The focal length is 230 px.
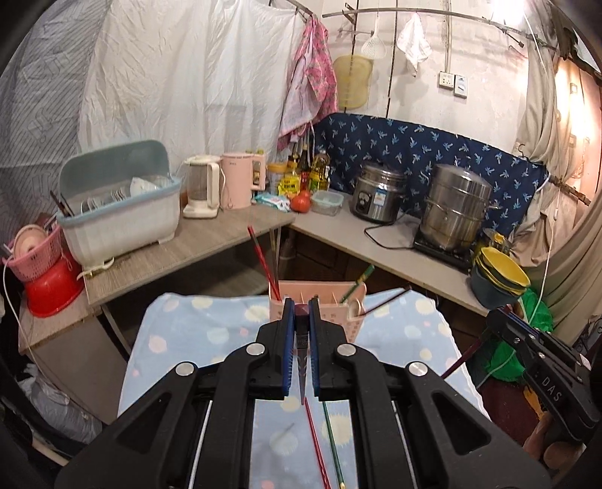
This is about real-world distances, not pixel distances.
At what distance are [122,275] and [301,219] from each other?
0.738 metres

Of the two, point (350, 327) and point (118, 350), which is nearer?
point (350, 327)

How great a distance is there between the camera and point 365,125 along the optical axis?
1178mm

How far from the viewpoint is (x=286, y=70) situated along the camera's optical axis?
1.025 metres

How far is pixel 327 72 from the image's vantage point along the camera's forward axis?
1123 mm

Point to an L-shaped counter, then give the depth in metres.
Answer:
[210,240], 0.706 metres

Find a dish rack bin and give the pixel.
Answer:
(120,210)

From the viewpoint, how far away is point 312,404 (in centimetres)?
34.8

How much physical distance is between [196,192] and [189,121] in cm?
30.0

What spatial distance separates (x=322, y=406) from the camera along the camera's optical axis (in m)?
0.345

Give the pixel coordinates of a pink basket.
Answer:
(33, 252)

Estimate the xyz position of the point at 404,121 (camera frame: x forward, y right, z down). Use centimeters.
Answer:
(103.3, 55.4, -66.1)

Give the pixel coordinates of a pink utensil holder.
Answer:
(323, 301)

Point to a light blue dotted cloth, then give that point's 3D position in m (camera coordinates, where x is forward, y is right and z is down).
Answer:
[210, 330], at (0.451, -0.197, 0.188)

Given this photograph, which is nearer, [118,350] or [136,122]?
[118,350]

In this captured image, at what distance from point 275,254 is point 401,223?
0.666 m

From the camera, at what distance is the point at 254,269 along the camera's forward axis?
117.5 cm

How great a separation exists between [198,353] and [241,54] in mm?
1200

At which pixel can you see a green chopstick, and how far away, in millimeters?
(332, 440), 281 millimeters

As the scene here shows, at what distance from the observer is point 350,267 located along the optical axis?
95.4 centimetres

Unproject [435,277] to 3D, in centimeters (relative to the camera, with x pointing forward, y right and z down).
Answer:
(72.5, 47.8, 11.7)

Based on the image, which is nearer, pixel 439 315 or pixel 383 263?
pixel 439 315

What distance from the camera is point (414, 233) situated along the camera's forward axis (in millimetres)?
1038
